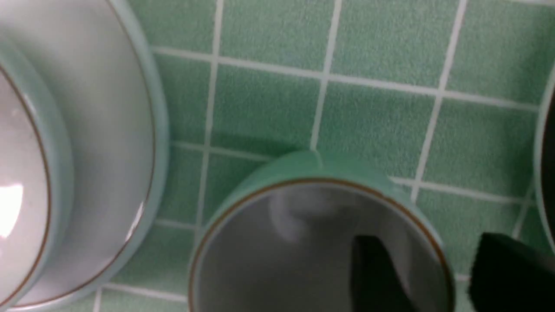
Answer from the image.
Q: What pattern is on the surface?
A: a grid of pale lines
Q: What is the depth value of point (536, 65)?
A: 160 mm
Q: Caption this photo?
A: Round green-rimmed dishes sit on a green surface, with dark gripper fingers at the bottom.
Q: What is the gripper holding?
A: nothing that can be clearly seen
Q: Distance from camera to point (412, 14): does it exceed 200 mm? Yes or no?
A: No
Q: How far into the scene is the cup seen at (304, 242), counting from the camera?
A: 168 mm
